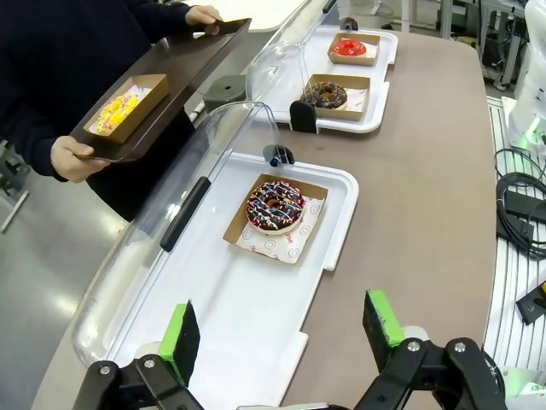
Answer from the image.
In comparison with the chocolate donut at (325,94), is the carton at (156,81) positioned left or right in the photo?
Answer:
left
From this view, does the sprinkled donut at (275,204) appear narrower than 4 cm?
Answer:
no
Seen from the wrist camera, is moving the carton at (156,81) toward the sprinkled donut at (275,204) a move to the right or to the left?
Answer:
right
From the sprinkled donut at (275,204), which vertical direction in the image leads to the carton at (156,81)? Say up or down.
Answer:
up
